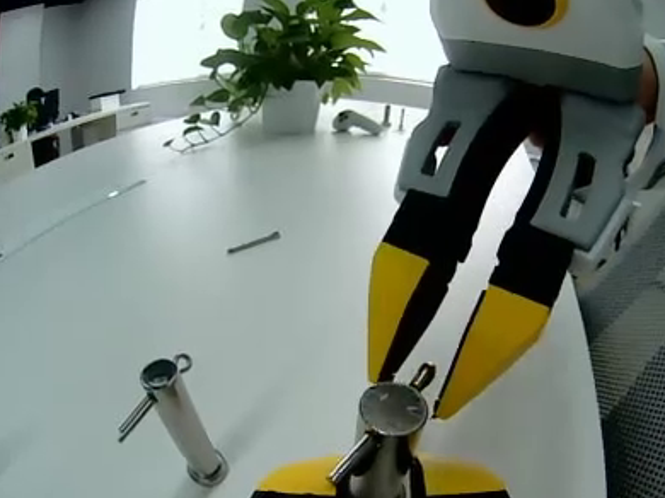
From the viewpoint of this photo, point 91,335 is 7.8 inches away.
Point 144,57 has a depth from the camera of 121.2 inches.
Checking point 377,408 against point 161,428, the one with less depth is point 377,408.
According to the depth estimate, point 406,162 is 5.3 inches from the camera.
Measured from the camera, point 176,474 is 4.9 inches away.
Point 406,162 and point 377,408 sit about 3.5 inches from each other.
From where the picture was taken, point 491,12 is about 3.6 inches away.
